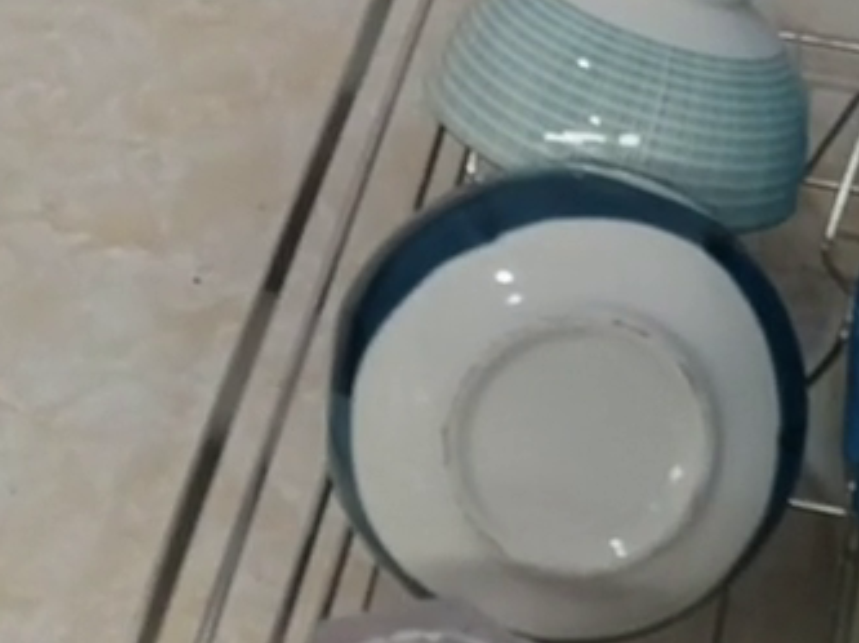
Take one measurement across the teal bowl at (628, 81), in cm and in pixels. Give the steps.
True size: about 9.6 cm
Edge pixels: (463, 12), (808, 101)
Size in pixels = sqrt((808 - 463)^2 + (101 - 12)^2) = 356 px
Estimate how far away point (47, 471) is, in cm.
39.2
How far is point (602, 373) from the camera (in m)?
0.264
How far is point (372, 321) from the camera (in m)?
0.281
